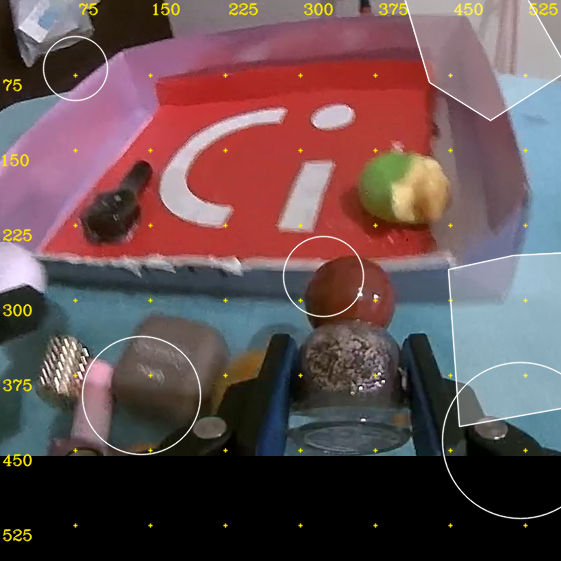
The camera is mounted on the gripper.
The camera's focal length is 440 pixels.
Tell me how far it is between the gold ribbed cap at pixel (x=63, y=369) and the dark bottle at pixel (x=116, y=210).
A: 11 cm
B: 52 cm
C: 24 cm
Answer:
A
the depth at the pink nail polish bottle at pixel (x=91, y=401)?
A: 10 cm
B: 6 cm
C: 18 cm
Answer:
C
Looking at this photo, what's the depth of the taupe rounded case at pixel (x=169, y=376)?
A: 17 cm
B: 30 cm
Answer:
A
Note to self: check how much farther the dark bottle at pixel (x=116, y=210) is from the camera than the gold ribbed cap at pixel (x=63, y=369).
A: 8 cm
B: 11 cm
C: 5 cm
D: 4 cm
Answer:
A
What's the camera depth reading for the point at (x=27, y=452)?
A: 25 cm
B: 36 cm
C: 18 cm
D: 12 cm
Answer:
C
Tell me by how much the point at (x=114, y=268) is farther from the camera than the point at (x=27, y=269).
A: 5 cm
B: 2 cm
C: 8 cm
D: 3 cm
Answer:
A
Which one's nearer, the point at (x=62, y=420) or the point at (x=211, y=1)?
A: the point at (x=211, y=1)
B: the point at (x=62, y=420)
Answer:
B
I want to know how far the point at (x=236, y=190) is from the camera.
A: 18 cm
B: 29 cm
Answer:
B
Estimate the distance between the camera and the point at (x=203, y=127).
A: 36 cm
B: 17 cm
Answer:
A
